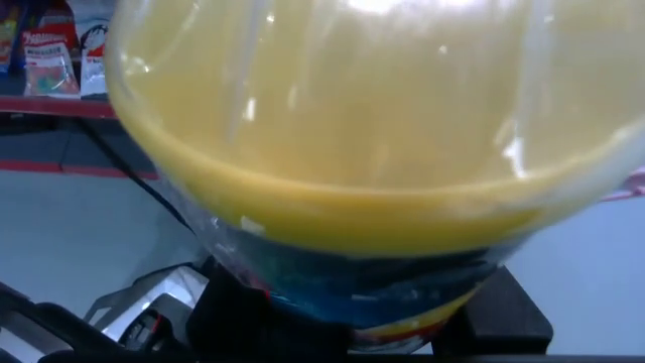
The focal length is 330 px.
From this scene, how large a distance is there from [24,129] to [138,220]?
0.539 meters

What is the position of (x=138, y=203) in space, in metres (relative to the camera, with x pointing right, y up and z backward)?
(-0.592, -0.073, -1.084)

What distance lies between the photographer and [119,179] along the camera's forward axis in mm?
1103

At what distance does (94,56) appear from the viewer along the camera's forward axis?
0.732 m

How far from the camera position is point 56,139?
1.146 meters

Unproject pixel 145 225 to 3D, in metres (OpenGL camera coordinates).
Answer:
(-0.561, -0.144, -1.068)

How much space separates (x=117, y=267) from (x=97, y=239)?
0.383ft

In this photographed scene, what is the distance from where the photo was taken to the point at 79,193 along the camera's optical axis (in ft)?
3.609

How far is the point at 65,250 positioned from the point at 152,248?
29.7cm

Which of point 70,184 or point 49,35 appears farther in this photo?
point 70,184

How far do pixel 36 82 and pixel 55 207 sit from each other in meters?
0.520

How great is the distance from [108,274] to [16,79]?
1.994 feet

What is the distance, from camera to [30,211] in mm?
1103

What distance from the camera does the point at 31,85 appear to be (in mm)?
755

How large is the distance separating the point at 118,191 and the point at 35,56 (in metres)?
0.469

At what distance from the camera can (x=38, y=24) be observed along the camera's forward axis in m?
0.755

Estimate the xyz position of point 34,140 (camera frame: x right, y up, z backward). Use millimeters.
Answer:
(-986, 139, -1148)

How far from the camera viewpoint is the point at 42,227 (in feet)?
3.591

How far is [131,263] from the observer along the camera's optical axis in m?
1.053

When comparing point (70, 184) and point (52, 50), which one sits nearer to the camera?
point (52, 50)
